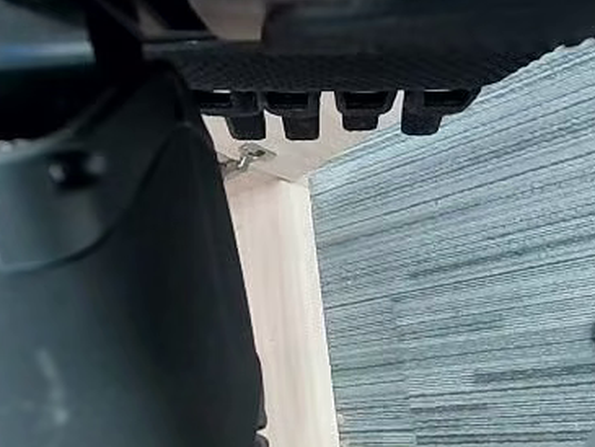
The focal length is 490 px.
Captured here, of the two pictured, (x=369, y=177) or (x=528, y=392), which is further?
(x=369, y=177)

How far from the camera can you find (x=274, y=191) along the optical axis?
27.50 inches

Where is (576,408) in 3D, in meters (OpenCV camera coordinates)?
(0.317, 0.211, 0.530)

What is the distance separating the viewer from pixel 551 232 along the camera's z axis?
574 millimetres

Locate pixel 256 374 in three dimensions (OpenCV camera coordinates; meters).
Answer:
(-0.006, 0.021, 0.067)

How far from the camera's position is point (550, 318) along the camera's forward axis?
56.0 cm

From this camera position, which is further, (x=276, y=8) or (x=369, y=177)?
(x=369, y=177)

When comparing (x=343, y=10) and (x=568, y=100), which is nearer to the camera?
(x=343, y=10)

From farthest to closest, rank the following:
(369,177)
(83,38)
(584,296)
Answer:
(369,177) → (584,296) → (83,38)

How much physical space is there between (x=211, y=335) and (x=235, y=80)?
0.04 m

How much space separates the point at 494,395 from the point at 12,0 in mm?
648

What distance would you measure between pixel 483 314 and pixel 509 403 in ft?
0.37

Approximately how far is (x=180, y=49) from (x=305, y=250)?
683 mm

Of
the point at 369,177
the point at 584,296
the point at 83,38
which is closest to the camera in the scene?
the point at 83,38

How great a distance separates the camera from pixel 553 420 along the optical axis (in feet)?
1.78

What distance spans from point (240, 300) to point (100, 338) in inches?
0.81

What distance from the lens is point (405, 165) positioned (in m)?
0.71

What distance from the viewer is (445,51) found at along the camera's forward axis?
0.06 m

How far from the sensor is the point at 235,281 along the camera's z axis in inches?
2.42

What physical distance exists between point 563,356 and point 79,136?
0.62m

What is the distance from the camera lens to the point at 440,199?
667 millimetres

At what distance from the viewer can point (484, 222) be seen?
2.050 ft

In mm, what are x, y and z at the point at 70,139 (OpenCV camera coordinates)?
(-18, -7, 42)
